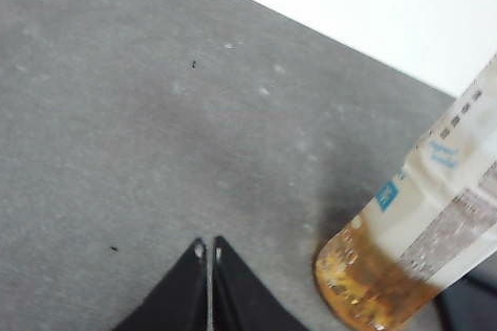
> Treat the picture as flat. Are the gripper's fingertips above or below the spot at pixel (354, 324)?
The gripper's fingertips appear above the spot at pixel (354, 324) in the picture.
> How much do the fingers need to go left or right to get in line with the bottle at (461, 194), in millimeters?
About 118 millimeters to the right.
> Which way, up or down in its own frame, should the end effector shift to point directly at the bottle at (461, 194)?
Move the gripper down.
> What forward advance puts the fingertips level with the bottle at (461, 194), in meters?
0.097 meters in the pointing direction.
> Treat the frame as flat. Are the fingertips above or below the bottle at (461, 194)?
In the frame, the fingertips are below the bottle at (461, 194).
